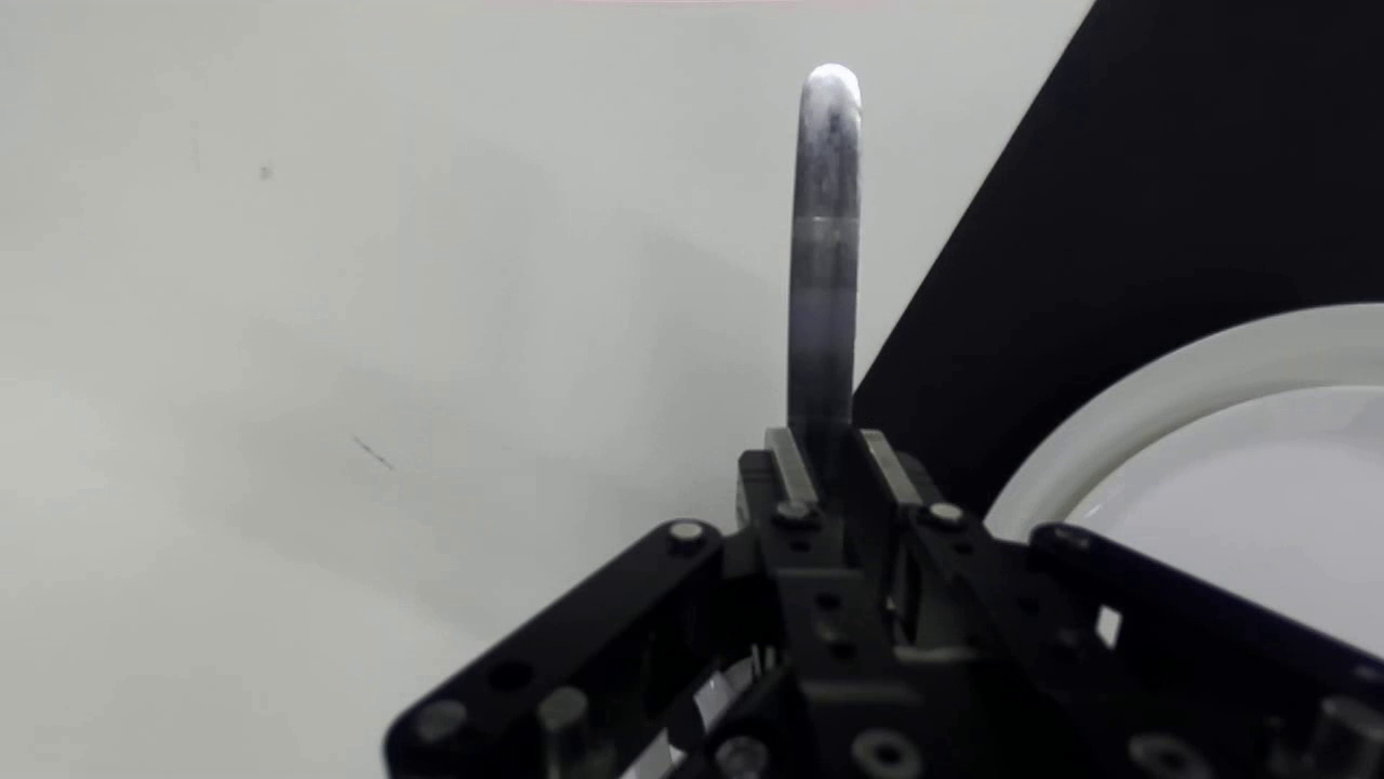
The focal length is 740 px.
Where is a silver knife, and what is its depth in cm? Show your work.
Pixel: (824, 269)
Edges: (817, 429), (832, 64)
Apparent size = √((832 − 817)² + (429 − 64)²) = 365 px
Physical size ≈ 7.9 cm
Depth = focal length × physical size ÷ apparent size = 740 × 7.9 ÷ 365 = 16.0 cm
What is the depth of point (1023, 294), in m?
0.262
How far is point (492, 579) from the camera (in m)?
0.329
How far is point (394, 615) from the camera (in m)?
0.340
